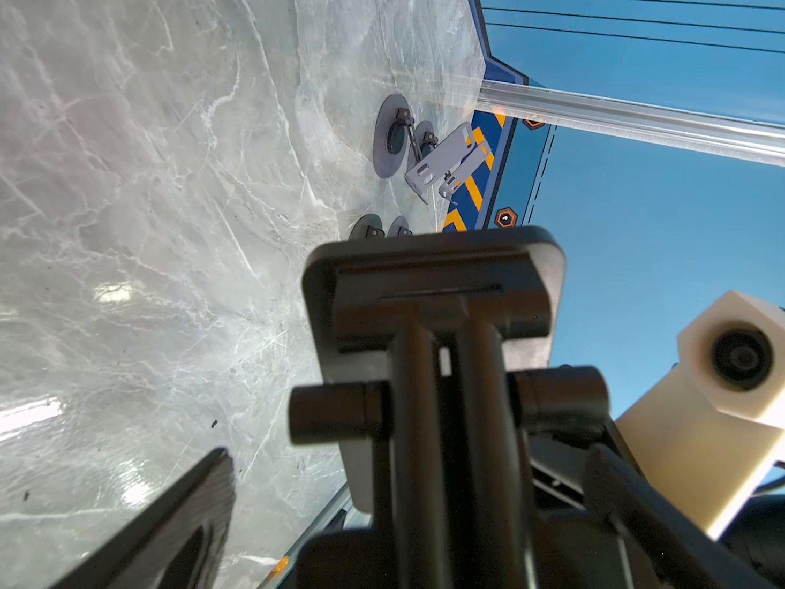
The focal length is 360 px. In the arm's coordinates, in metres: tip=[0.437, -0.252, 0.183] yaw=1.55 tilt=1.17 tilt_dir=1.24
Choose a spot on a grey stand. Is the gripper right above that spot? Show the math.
Grey stand: at (442, 161)
Spot straight below the gripper: (37, 279)
Error right in the picture ~ 0.290 m
Error up in the picture ~ -0.079 m (measured in the arm's xy plane; from this camera angle, the point appears above the landing spot)
Picture right, in the arm's axes = (cos(yaw), sin(yaw)) = (cos(1.55), sin(1.55)) = (0.021, 1.000)
Picture up, in the arm's axes = (-sin(yaw), cos(yaw)) = (-1.000, 0.021)
Move = error right * picture right + error up * picture up = 0.290 * (0.021, 1.000) + (-0.079) * (-1.000, 0.021) = (0.085, 0.288) m
Target = tip + move = (0.437, -0.252) + (0.085, 0.288) = (0.522, 0.036) m
Distance to move = sqrt(0.085**2 + 0.288**2) = 0.300 m
Lined up (within 0.02 m)? 0.300 >= 0.02, so no
